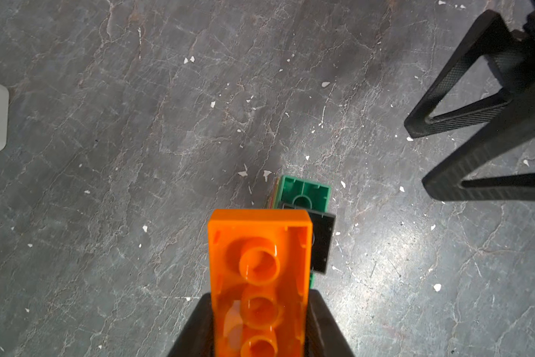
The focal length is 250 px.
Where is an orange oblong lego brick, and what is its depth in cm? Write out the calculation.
Position in the image: (259, 242)
Edge pixels: (211, 302), (307, 302)
Apparent size = 307 - 211 = 96 px
Actual size ≈ 2.9 cm
Distance = focal length · actual size / apparent size = 250 · 2.9 / 96 = 7.6 cm
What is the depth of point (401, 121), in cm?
27.4
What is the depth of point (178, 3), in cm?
28.0
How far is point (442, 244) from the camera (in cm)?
26.3
